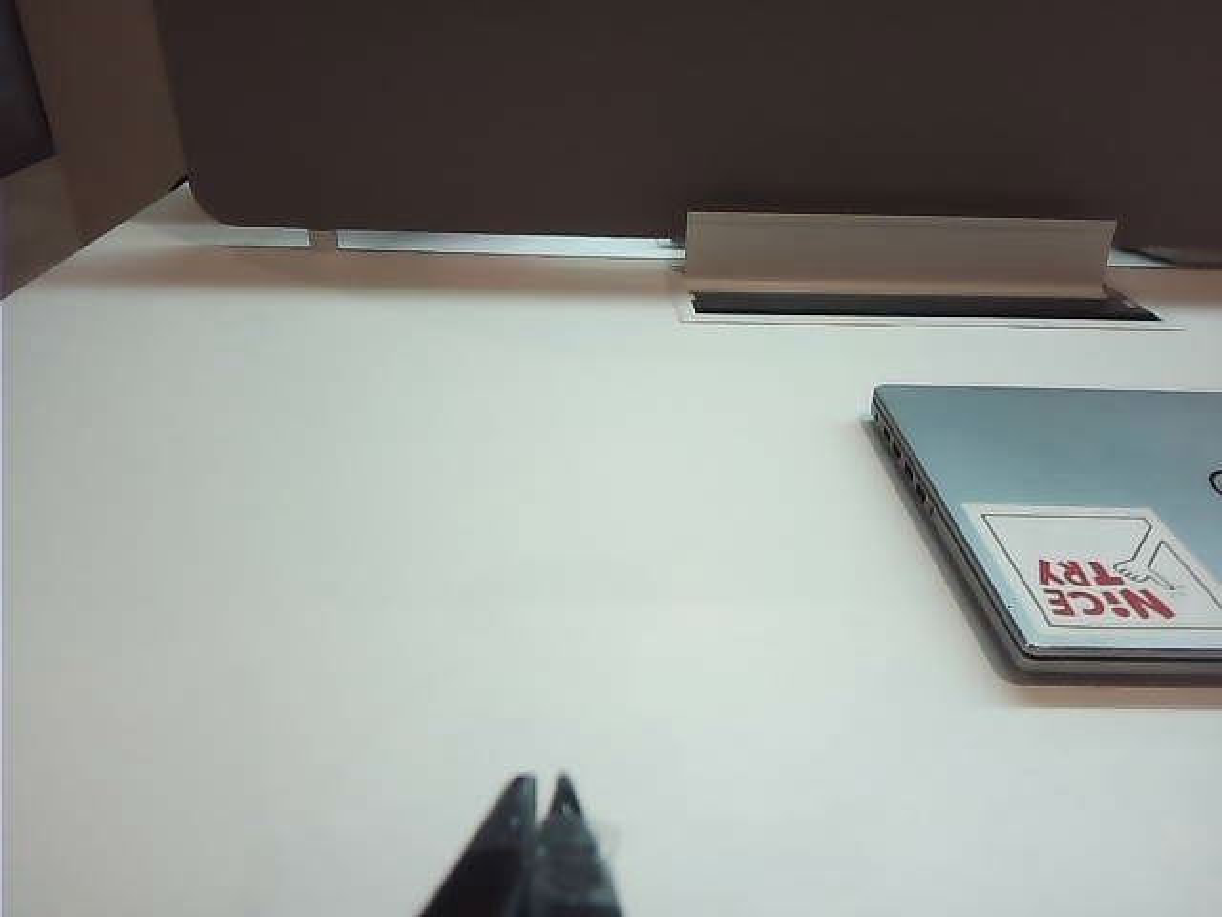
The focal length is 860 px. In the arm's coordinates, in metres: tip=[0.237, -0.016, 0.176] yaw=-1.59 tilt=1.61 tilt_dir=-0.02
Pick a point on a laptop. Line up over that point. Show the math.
Laptop: pixel (1072, 501)
Where the gripper would land: below the image
Gap right in the image: about 0.223 m
Gap up in the image: about 0.297 m
Image right, in the arm's axes = (cos(yaw), sin(yaw)) = (cos(-1.59), sin(-1.59)) = (-0.019, -1.000)
Image up, in the arm's axes = (-sin(yaw), cos(yaw)) = (1.000, -0.019)
Move = gap right * image right + gap up * image up = 0.223 * (-0.019, -1.000) + 0.297 * (1.000, -0.019) = (0.293, -0.229) m
New position = tip + move = (0.237, -0.016) + (0.293, -0.229) = (0.530, -0.245) m
Distance to move = sqrt(0.293^2 + (-0.229)^2) = 0.372 m
Lined up before the move (within 0.02 m)? 0.372 >= 0.02, so no
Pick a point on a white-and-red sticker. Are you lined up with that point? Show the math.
White-and-red sticker: pixel (1100, 568)
Where the gripper would land: below the image
Gap right in the image: about 0.213 m
Gap up in the image: about 0.246 m
Image right, in the arm's axes = (cos(yaw), sin(yaw)) = (cos(-1.59), sin(-1.59)) = (-0.019, -1.000)
Image up, in the arm's axes = (-sin(yaw), cos(yaw)) = (1.000, -0.019)
Move = gap right * image right + gap up * image up = 0.213 * (-0.019, -1.000) + 0.246 * (1.000, -0.019) = (0.242, -0.218) m
New position = tip + move = (0.237, -0.016) + (0.242, -0.218) = (0.479, -0.234) m
Distance to move = sqrt(0.242^2 + (-0.218)^2) = 0.326 m
Lined up (within 0.02 m)? 0.326 >= 0.02, so no
